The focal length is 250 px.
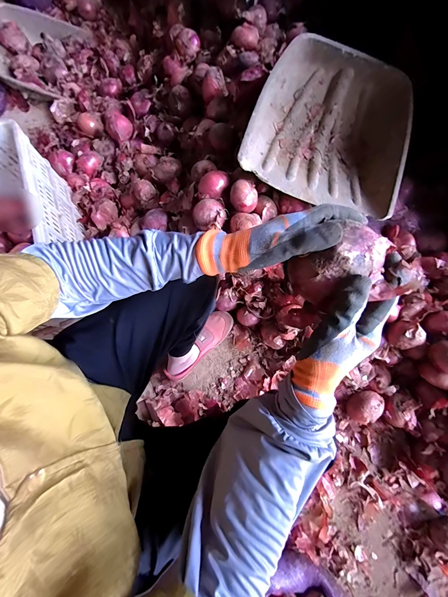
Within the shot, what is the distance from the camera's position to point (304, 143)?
0.70 metres

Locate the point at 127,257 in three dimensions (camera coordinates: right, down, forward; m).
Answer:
(-0.112, -0.047, 0.296)

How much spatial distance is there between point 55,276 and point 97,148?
0.82 m

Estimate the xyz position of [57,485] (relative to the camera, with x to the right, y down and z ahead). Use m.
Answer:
(-0.155, 0.174, 0.237)

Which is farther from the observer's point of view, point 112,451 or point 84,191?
point 84,191

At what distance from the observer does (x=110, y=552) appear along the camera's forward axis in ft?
0.79

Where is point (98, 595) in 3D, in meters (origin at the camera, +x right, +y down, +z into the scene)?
(-0.095, 0.226, 0.193)

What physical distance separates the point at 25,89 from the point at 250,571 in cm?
154.2

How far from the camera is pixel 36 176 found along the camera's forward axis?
2.115 ft

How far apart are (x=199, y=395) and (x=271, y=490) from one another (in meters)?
0.49

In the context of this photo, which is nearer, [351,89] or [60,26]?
[351,89]

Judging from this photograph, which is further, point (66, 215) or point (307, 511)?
point (66, 215)

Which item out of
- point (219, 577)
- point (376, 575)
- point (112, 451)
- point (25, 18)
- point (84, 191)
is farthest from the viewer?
point (25, 18)

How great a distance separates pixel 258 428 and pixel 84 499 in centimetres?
18.8

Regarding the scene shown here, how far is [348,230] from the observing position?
0.25 meters

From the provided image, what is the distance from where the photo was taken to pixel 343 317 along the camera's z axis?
9.48 inches

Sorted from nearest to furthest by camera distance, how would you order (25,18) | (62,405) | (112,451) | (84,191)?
(62,405)
(112,451)
(84,191)
(25,18)

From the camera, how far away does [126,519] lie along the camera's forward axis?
0.28 meters

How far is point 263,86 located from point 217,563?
0.83m

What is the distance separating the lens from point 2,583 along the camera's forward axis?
0.514ft

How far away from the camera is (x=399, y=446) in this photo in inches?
26.71

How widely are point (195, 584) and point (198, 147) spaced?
88.8 centimetres

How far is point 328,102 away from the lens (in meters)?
0.69
